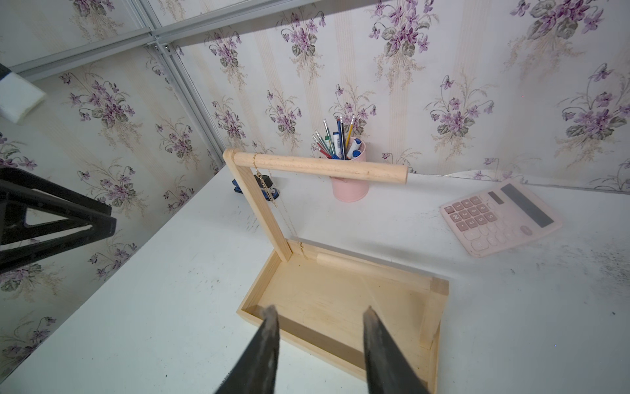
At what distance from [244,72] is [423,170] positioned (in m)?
0.549

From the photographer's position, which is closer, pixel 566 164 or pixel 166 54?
pixel 566 164

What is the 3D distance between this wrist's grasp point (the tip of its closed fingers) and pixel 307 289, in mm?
332

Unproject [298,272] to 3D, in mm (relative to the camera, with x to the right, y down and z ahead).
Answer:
(-36, 141, 437)

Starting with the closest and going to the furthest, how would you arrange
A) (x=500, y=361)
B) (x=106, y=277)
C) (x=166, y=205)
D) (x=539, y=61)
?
(x=500, y=361) → (x=539, y=61) → (x=106, y=277) → (x=166, y=205)

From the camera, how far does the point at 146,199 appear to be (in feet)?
2.173

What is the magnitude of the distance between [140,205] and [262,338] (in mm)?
762

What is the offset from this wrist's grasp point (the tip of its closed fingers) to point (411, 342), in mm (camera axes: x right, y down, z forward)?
(135, 147, 224)

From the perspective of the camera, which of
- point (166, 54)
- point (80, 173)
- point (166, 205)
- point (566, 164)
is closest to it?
point (566, 164)

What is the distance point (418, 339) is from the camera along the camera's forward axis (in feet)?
1.049

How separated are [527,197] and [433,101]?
24.7 centimetres

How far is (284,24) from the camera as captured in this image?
1.633 feet

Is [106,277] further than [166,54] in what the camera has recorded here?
No

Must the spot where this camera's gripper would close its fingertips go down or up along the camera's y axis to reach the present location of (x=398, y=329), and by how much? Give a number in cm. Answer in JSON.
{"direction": "down", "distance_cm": 13.8}

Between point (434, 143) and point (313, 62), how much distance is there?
0.343m

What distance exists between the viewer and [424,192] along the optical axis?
0.514 meters

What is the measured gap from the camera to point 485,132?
1.582ft

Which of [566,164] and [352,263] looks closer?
[352,263]

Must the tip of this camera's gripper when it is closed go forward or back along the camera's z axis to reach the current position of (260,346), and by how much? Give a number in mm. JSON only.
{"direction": "back", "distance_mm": 22}

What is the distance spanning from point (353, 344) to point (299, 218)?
27.8 cm

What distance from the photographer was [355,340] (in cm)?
33.6

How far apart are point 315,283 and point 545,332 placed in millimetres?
333

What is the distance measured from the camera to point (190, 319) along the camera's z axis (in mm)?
418

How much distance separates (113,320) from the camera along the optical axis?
1.479 feet

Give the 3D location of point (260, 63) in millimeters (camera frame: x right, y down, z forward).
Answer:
(-149, -323, 578)

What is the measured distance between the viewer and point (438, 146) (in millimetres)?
534

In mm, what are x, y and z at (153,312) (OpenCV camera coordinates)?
(-331, 219, 446)
